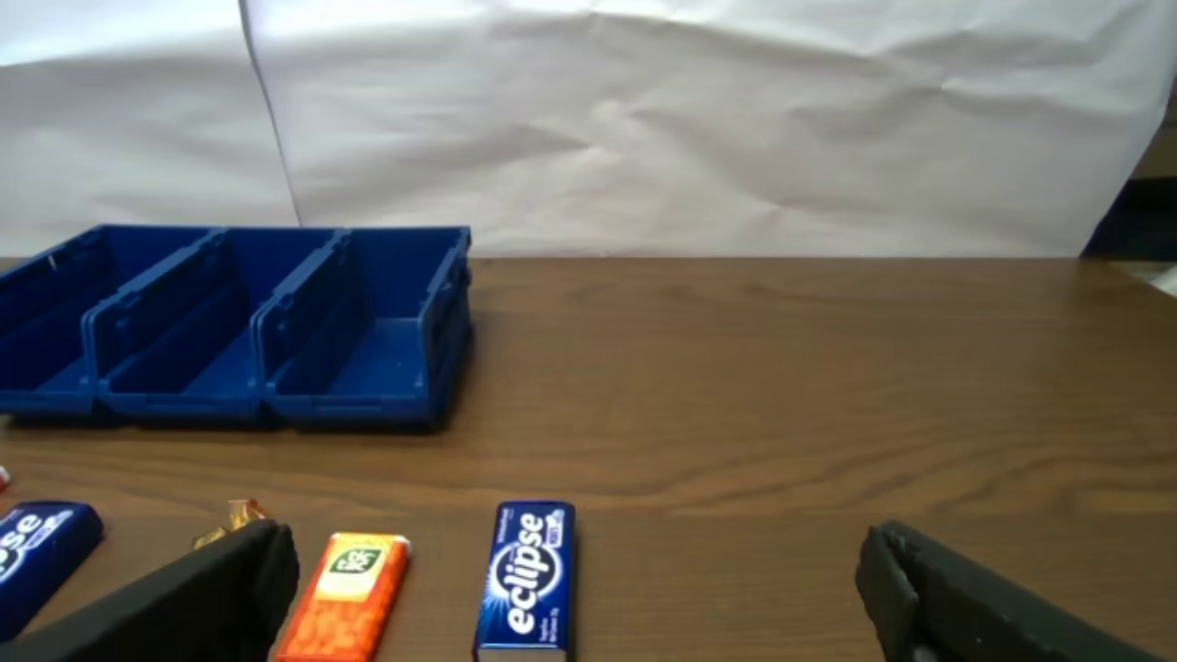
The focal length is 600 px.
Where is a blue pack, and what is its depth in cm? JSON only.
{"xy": [525, 616], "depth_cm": 24.4}
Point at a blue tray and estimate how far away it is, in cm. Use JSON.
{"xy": [304, 357], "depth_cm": 38.4}
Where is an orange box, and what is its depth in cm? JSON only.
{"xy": [344, 605], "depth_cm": 25.9}
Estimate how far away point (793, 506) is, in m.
0.328
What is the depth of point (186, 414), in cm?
36.3
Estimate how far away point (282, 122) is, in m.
0.547
